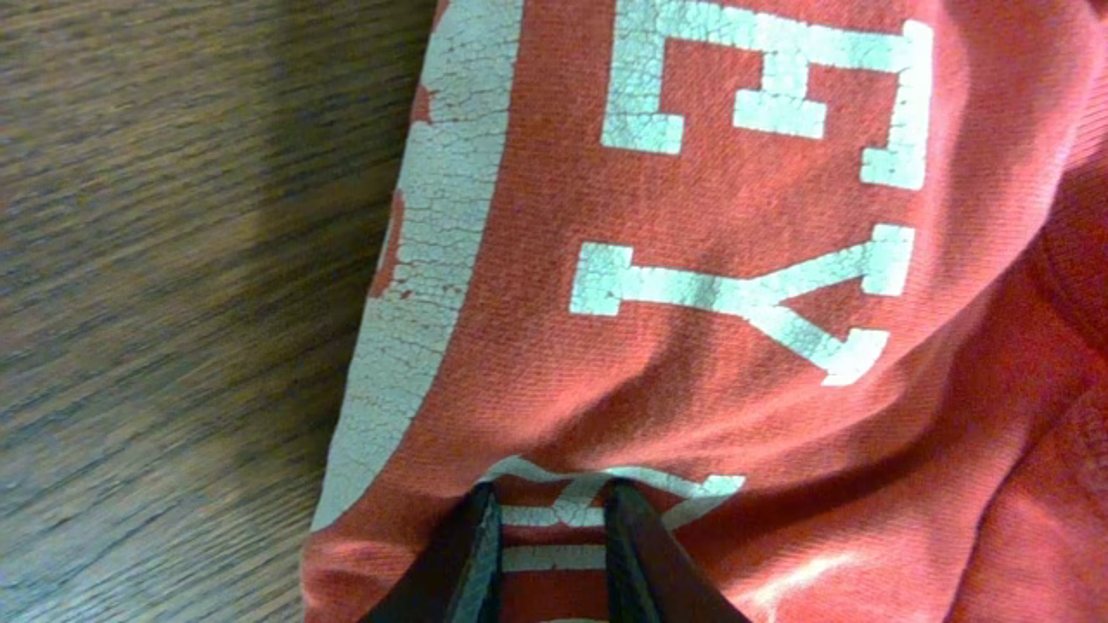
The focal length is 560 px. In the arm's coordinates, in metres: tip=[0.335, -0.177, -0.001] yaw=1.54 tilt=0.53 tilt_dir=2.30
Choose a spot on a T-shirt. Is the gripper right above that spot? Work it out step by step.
T-shirt: at (740, 288)
Where the gripper would land: (549, 511)
Gap right in the image ~ 0.016 m
Gap up in the image ~ 0.040 m
Image right, in the arm's axes = (cos(yaw), sin(yaw)) = (cos(1.54), sin(1.54)) = (0.031, 1.000)
Image up, in the arm's axes = (-sin(yaw), cos(yaw)) = (-1.000, 0.031)
Move = gap right * image right + gap up * image up = 0.016 * (0.031, 1.000) + 0.040 * (-1.000, 0.031) = (-0.040, 0.017) m
Target = tip + move = (0.335, -0.177) + (-0.040, 0.017) = (0.295, -0.160) m
Length of the move = sqrt((-0.040)**2 + 0.017**2) = 0.043 m
Lined up (within 0.02 m)? 0.043 >= 0.02, so no
